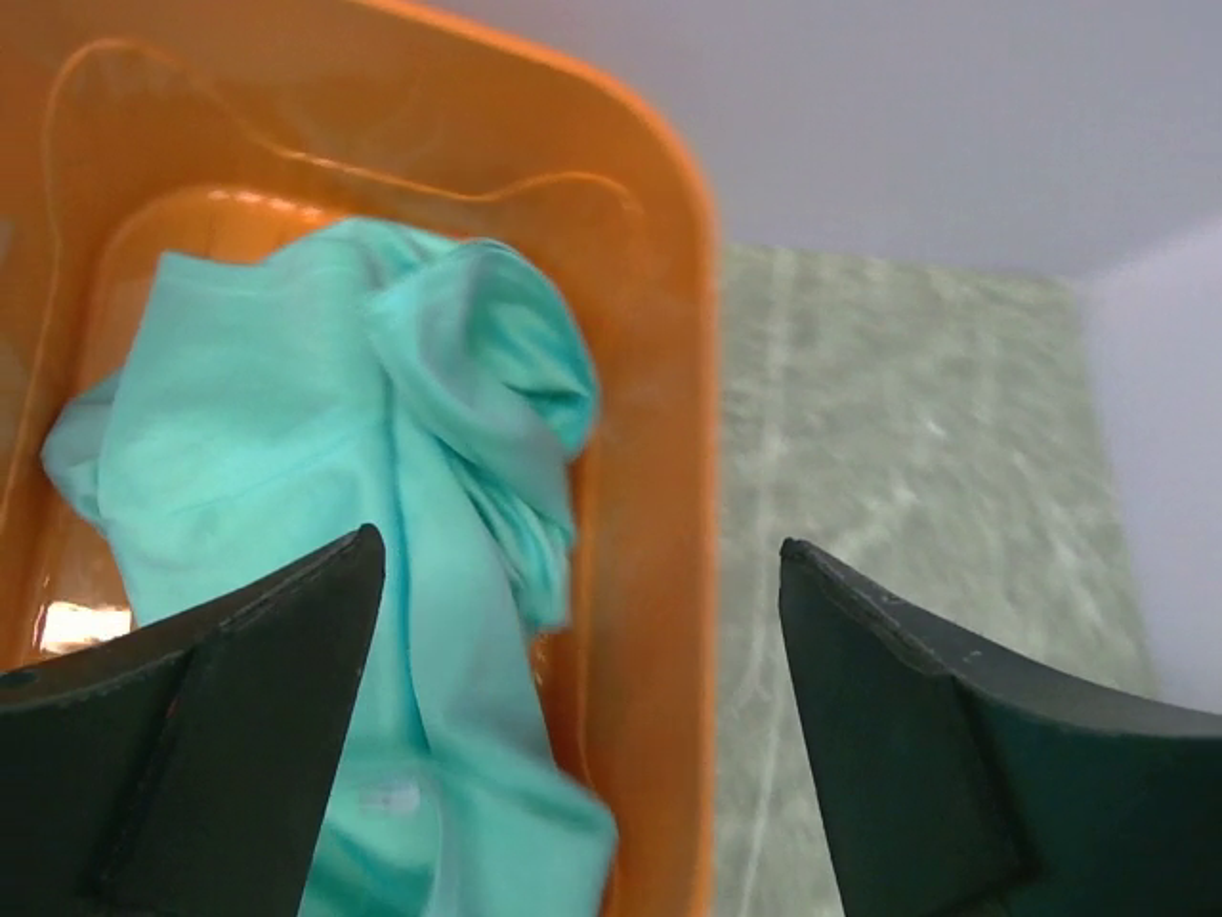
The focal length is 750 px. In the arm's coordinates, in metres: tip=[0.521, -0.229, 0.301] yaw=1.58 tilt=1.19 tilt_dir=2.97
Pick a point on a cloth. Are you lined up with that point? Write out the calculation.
Cloth: at (277, 396)
Where the gripper would land if lowered vertically: (405, 613)
Gap right in the picture ≈ -0.062 m
Gap up in the picture ≈ 0.091 m
Picture right, in the arm's axes = (cos(yaw), sin(yaw)) = (cos(1.58), sin(1.58)) = (-0.009, 1.000)
Picture up, in the arm's axes = (-sin(yaw), cos(yaw)) = (-1.000, -0.009)
Move = gap right × picture right + gap up × picture up = -0.062 × (-0.009, 1.000) + 0.091 × (-1.000, -0.009) = (-0.090, -0.063) m
New position = tip + move = (0.521, -0.229) + (-0.090, -0.063) = (0.431, -0.292) m
Length of the move = √((-0.090)² + (-0.063)²) = 0.110 m
Lined up (within 0.02 m)? 0.110 ≥ 0.02, so no
